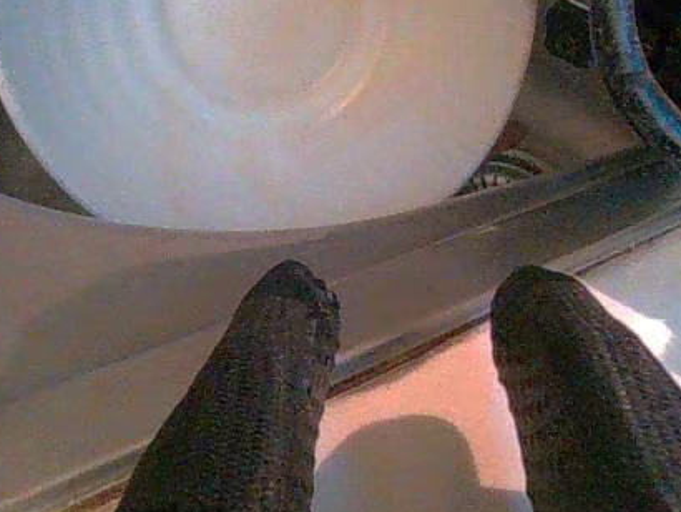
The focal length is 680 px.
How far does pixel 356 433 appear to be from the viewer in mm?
111

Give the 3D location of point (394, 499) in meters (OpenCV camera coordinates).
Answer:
(0.008, 0.037, 0.104)

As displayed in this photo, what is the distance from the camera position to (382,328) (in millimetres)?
125

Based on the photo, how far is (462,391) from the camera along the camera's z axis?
0.384 feet

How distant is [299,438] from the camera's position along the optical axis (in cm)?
6.9

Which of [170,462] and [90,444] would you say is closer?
[170,462]

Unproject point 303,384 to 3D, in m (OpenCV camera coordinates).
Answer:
(-0.004, 0.014, 0.074)

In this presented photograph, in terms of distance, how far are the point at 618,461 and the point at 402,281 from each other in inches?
2.97

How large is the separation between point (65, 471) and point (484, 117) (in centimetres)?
16.0

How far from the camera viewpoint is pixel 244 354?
0.074 m

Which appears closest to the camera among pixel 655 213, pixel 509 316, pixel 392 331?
pixel 509 316

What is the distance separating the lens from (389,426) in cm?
11.2

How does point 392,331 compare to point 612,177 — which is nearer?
point 392,331

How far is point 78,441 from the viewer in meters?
0.098

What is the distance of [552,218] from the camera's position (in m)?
0.156

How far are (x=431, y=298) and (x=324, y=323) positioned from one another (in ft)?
0.151

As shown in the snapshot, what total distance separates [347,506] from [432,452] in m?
0.017
